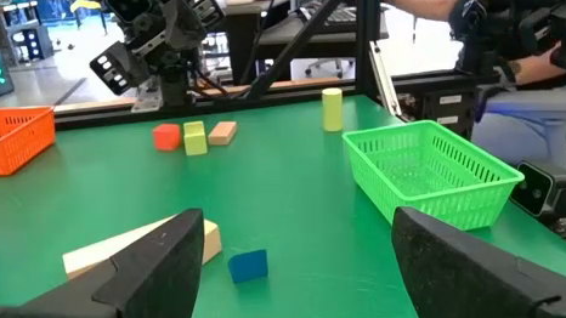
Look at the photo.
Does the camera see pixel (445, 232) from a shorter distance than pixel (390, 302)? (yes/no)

yes

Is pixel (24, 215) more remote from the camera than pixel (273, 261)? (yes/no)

yes

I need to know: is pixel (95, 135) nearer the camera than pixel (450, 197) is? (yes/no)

no

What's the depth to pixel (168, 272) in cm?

It's roughly 7.6 cm from the lens.

